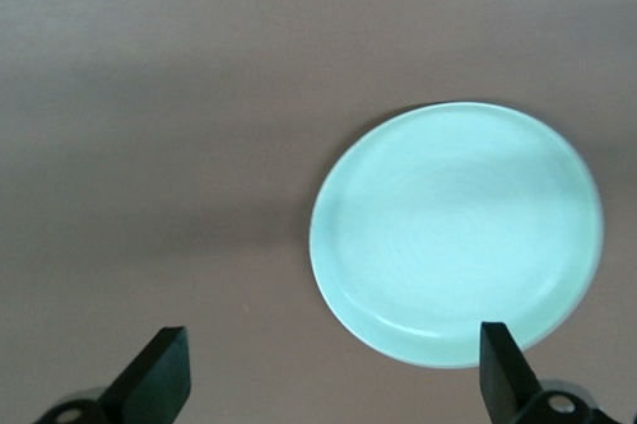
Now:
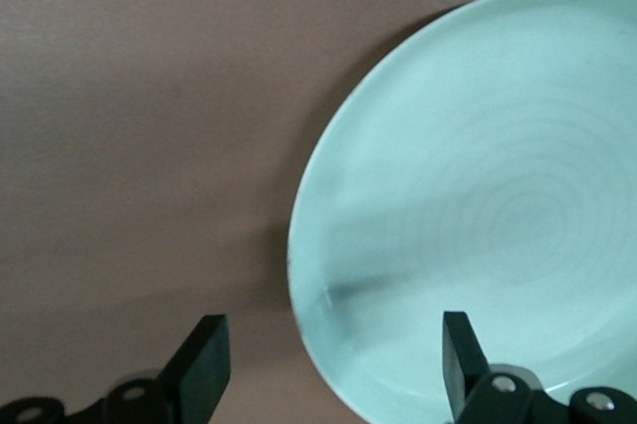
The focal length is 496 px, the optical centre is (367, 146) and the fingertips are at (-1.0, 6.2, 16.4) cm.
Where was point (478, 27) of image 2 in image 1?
[431, 117]
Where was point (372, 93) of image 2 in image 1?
[366, 143]
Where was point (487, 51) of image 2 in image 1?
[435, 130]
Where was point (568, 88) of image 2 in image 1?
[482, 156]
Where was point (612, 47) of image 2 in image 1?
[507, 137]
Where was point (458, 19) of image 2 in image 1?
[420, 112]
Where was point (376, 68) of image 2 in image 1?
[372, 131]
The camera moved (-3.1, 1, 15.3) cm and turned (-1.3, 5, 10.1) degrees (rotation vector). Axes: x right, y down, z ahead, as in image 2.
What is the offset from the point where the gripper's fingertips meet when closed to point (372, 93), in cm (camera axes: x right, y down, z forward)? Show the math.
Same point in image 1: (366, 143)
Lens distortion: small
Corrected for the turn = (366, 143) rotated by (1.3, -5, -10.1) degrees = (321, 136)
Disparity in x = 321 − 372 = -51 px
Pixels from centre = 321 − 367 = -46 px
Depth = (focal length × move right − pixels from centre × move ahead) / disparity = (496 × (-3.1) − (-46) × 15.3) / (-51) = (-1537.6 − (-703.8)) / (-51) = -833.8 / (-51) = 16.3 cm
Right of the camera = (x − centre x) × depth / focal length = (372 − 367) × 16.3 / 496 = 0.2 cm
Down from the camera = (y − centre y) × depth / focal length = (93 − 146) × 16.3 / 496 = -1.7 cm
Offset = (right, down, depth) − fingertips = (0.2, -1.7, 16.3) − (-1.0, 6.2, 16.4) = (1.2, -7.9, -0.1) cm
Is that point where the fingertips would close? no
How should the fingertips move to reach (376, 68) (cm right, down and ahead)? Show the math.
Same point in image 1: (372, 131)
Lens distortion: small
Corrected for the turn = (372, 131) rotated by (1.3, -5, -10.1) degrees = (325, 123)
Disparity in y = 123 − 68 = 55 px
Pixels from centre = 123 − 146 = -23 px
Depth = (focal length × move down − pixels from centre × move ahead) / disparity = (496 × 1 − (-23) × 15.3) / 55 = (496 − (-351.9)) / 55 = 847.9 / 55 = 15.4 cm
Right of the camera = (x − centre x) × depth / focal length = (376 − 367) × 15.4 / 496 = 0.3 cm
Down from the camera = (y − centre y) × depth / focal length = (68 − 146) × 15.4 / 496 = -2.4 cm
Offset = (right, down, depth) − fingertips = (0.3, -2.4, 15.4) − (-1.0, 6.2, 16.4) = (1.3, -8.6, -1.0) cm
Is that point where the fingertips would close? no
